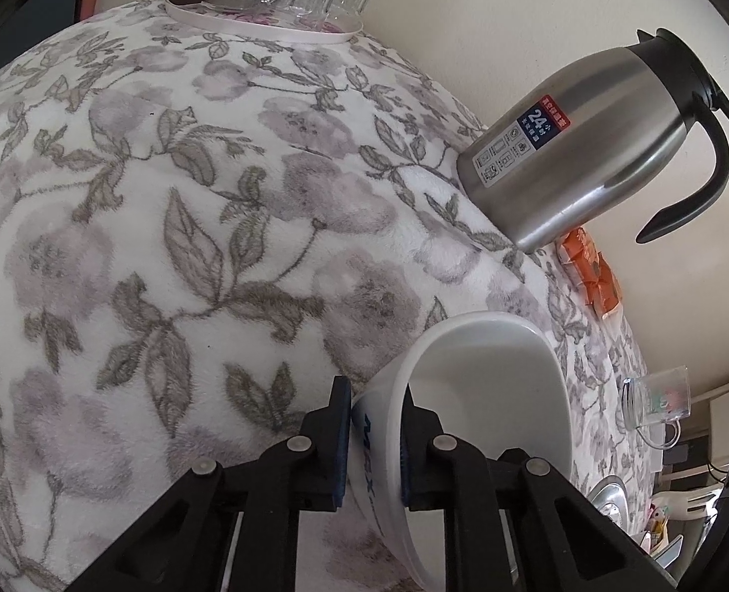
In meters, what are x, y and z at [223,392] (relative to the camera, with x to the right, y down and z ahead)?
(-0.058, 0.039, 0.111)

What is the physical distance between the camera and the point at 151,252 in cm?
11.4

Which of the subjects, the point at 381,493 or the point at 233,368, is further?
the point at 233,368

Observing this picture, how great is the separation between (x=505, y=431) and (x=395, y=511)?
104 millimetres

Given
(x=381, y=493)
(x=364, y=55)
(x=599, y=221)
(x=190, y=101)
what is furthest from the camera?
(x=599, y=221)

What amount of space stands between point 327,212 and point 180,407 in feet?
0.396

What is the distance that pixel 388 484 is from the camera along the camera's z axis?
7.1 cm

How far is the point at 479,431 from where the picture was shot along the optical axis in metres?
0.154

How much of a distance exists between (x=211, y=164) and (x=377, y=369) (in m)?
0.140

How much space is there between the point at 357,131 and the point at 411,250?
110 millimetres

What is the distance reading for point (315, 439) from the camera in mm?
81

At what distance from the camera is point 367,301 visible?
0.526 ft

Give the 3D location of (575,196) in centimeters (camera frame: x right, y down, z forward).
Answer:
(17.1, -8.3, 19.7)

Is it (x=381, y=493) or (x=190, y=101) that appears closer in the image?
(x=381, y=493)

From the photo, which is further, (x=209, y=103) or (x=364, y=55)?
(x=364, y=55)

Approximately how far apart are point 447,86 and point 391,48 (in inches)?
3.93

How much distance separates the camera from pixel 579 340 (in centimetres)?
26.4

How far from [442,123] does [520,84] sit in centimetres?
17.1

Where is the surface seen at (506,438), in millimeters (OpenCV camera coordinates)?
(78, 78, 142)

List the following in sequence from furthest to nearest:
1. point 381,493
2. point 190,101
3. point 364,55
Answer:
point 364,55 > point 190,101 > point 381,493

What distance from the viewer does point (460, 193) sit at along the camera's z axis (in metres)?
0.239

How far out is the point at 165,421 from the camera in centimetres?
9.5

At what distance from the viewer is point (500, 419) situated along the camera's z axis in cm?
14.6
